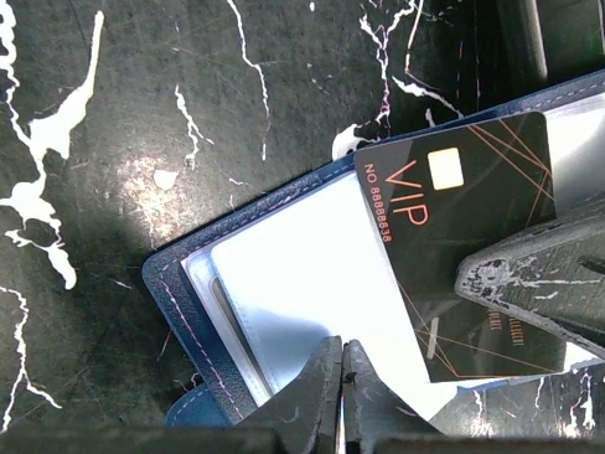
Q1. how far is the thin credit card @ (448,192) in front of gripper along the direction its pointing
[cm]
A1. It's 3.2 centimeters.

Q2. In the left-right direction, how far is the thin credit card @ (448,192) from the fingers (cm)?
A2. My estimate is 3.2 centimeters right.

